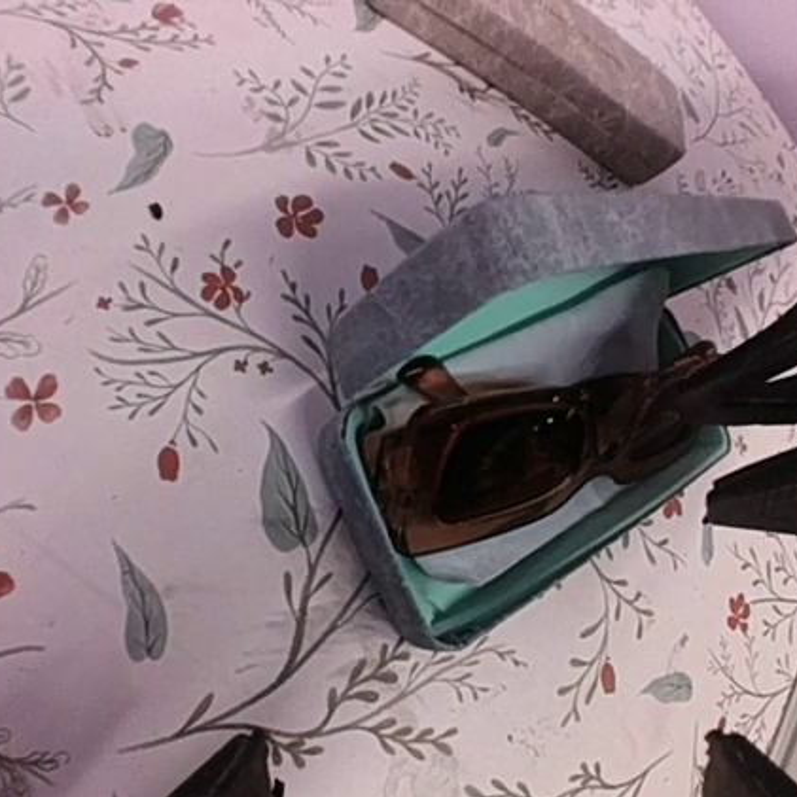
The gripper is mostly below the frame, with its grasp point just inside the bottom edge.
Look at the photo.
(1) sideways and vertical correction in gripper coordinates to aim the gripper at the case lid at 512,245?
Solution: 0.004 metres right / 0.073 metres up.
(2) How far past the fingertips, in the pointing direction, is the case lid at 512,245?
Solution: 0.043 metres.
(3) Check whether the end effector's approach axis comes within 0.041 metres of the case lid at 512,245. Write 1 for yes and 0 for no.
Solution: 0
